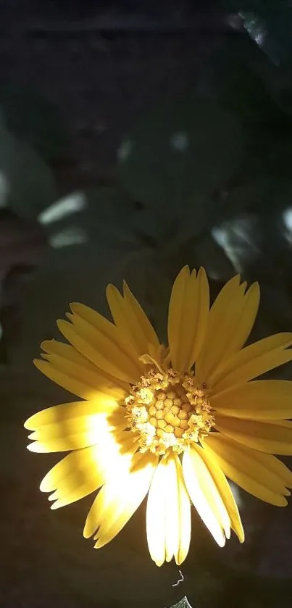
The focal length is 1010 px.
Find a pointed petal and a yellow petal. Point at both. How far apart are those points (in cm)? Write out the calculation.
Pointed petal: pixel (220, 328), depth: about 10.4 cm
Yellow petal: pixel (182, 514), depth: about 10.8 cm
Gap in the image plane: about 2.0 cm
Depth gap = 10.8 - 10.4 = 0.4 cm
Total distance = sqrt(gap in the image plane^2 + depth gap^2) = sqrt(2.0^2 + 0.4^2) = 2.0 cm
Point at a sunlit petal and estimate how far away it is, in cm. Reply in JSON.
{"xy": [205, 495], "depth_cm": 10.8}
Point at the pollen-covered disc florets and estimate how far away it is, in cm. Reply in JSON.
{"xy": [168, 411], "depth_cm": 11.0}
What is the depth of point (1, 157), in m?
0.12
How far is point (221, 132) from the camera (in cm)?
11.1
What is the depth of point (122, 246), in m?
0.12
